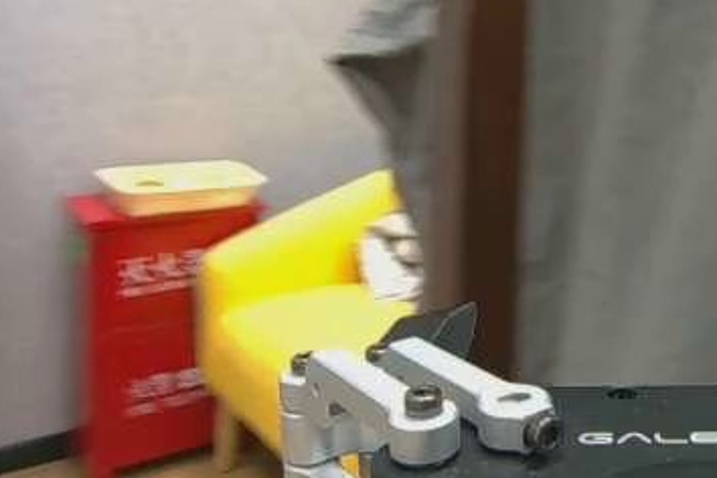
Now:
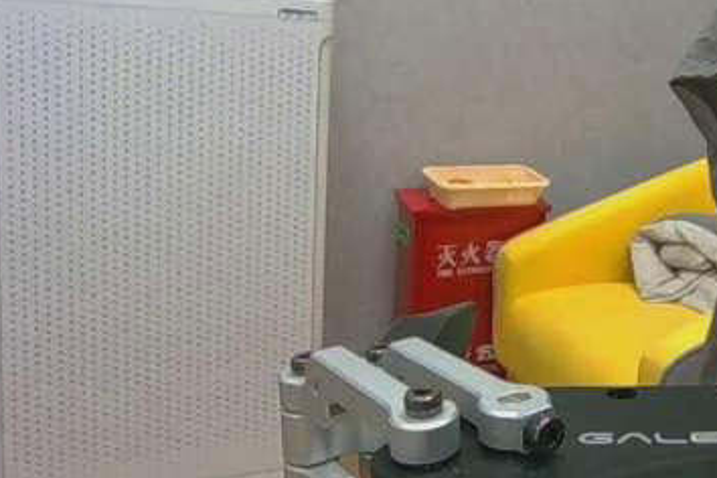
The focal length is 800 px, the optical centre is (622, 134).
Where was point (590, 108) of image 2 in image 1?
[311, 94]
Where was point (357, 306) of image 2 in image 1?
[15, 341]
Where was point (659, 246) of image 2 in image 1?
[390, 241]
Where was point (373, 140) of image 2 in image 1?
[29, 140]
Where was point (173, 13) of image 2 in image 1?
out of view
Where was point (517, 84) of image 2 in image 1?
[220, 69]
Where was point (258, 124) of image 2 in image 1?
out of view
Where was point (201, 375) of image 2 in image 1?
out of view
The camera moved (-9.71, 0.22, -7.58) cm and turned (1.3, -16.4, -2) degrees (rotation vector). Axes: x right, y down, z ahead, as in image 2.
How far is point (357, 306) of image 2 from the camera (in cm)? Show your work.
In image 1: (15, 341)
Lens distortion: too large to triangulate
Depth ~ 202.8 cm
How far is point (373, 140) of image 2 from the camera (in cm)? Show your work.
In image 1: (29, 140)
Lens distortion: too large to triangulate
Depth ~ 199.0 cm
